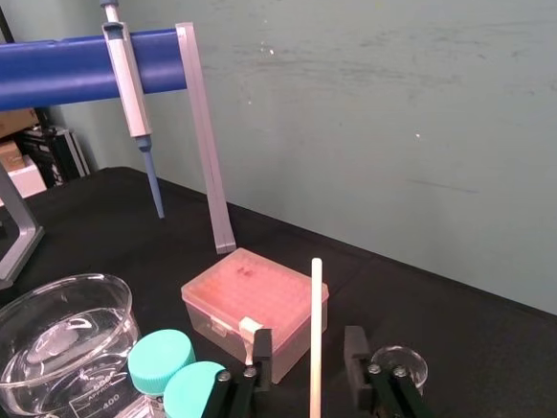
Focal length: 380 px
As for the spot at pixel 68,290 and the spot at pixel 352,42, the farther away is the spot at pixel 352,42.
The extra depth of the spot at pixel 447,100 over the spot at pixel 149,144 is 16.6 cm.
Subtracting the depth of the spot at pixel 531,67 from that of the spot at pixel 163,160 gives 75.2 cm.
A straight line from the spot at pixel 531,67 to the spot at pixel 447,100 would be 12.1 cm long.
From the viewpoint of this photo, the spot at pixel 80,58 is 41.9 cm away.
